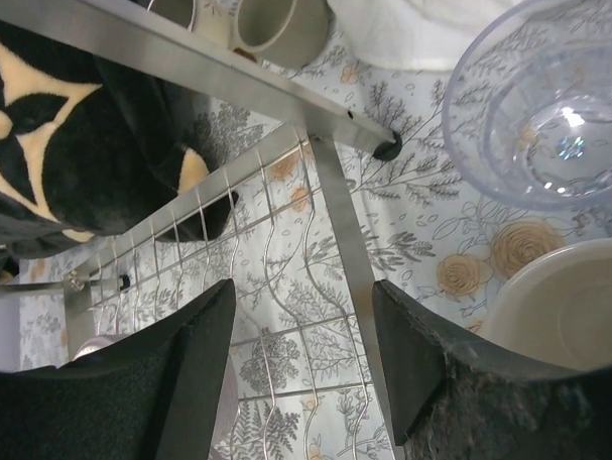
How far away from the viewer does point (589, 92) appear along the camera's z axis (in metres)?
0.212

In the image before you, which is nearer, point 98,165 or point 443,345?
point 443,345

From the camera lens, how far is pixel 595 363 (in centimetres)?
19.8

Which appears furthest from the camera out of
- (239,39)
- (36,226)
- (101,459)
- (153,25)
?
(36,226)

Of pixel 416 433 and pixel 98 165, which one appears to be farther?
pixel 98 165

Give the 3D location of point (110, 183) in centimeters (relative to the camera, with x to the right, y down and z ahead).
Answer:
(-16.6, -4.0, 33.4)

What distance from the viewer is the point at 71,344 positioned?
1.389 ft

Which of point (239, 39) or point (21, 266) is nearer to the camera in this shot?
point (239, 39)

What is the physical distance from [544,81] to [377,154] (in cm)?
10.9

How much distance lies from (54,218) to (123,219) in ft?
0.206

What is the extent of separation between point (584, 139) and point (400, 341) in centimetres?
18.0

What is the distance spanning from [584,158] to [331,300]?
0.185 metres

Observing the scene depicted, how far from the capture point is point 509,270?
9.03 inches

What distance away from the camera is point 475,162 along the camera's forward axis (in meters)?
0.246

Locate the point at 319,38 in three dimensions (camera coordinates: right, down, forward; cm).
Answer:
(1.0, -15.2, 31.6)

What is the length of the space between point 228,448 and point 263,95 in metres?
0.328

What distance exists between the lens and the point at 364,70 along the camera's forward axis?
0.302 metres

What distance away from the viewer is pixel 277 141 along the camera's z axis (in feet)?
0.877

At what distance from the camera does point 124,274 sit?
1.647 feet

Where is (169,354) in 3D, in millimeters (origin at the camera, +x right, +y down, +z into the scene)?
(-28, 26, 81)

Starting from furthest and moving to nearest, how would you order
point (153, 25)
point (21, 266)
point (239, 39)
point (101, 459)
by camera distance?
point (21, 266), point (239, 39), point (153, 25), point (101, 459)

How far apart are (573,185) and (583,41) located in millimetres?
79

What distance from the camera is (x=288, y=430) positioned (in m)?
0.321
